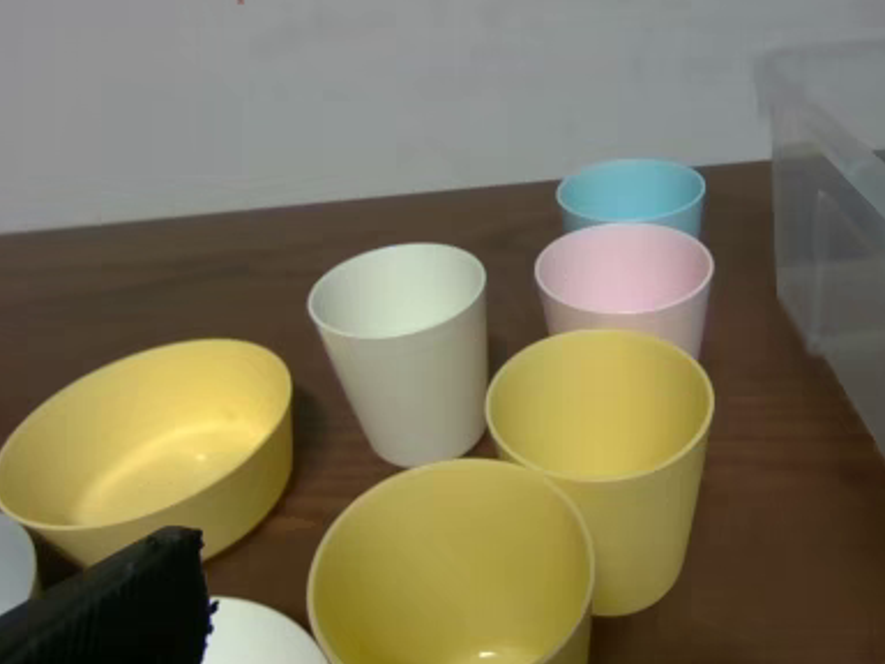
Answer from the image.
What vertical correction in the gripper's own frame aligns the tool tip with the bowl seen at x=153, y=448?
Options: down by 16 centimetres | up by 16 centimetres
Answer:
down by 16 centimetres
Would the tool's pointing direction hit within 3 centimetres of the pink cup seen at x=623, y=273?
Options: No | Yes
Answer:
No
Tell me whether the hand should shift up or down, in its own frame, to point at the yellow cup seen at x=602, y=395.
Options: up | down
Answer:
down
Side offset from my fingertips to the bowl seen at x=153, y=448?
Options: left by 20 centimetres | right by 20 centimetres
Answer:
left by 20 centimetres
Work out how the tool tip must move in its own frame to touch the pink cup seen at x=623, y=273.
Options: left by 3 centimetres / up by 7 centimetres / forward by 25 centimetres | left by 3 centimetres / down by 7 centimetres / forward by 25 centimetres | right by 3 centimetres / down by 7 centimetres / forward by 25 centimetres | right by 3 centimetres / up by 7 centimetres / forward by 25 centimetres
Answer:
right by 3 centimetres / down by 7 centimetres / forward by 25 centimetres
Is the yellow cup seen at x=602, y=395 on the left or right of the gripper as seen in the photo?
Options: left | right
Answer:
right
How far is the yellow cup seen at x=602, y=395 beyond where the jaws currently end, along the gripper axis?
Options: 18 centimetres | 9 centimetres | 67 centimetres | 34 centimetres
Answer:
18 centimetres
